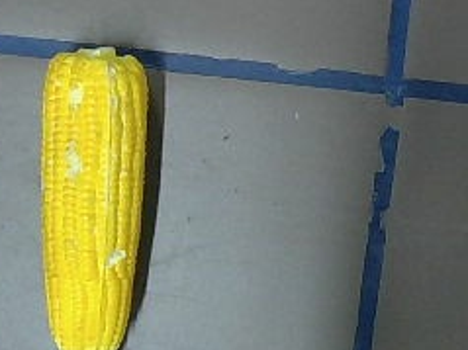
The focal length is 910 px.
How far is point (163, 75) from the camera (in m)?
0.482
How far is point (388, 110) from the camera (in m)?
0.483
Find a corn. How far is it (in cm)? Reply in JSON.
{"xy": [94, 108], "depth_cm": 44.5}
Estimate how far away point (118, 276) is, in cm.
47.2
